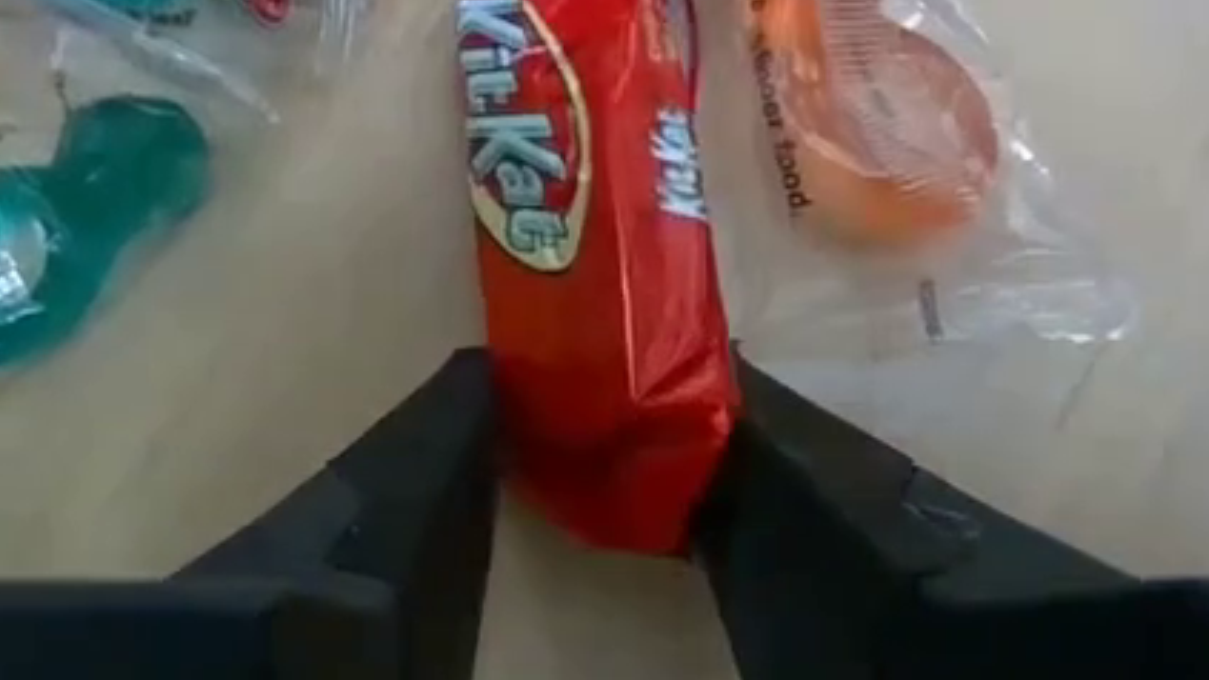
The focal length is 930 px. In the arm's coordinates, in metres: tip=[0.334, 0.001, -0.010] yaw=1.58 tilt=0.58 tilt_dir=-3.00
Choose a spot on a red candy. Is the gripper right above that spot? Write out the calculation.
Red candy: pixel (593, 201)
Going straight down, the gripper lands at: (593, 387)
Error right in the image ≈ 0.000 m
Error up in the image ≈ 0.016 m
Image right, in the arm's axes = (cos(yaw), sin(yaw)) = (cos(1.58), sin(1.58)) = (-0.009, 1.000)
Image up, in the arm's axes = (-sin(yaw), cos(yaw)) = (-1.000, -0.009)
Move = error right × image right + error up × image up = 0.000 × (-0.009, 1.000) + 0.016 × (-1.000, -0.009) = (-0.016, 0.000) m
New position = tip + move = (0.334, 0.001) + (-0.016, 0.000) = (0.318, 0.001) m
Distance to move = √((-0.016)² + 0.000²) = 0.016 m
Lined up (within 0.02 m)? 0.016 < 0.02, so yes
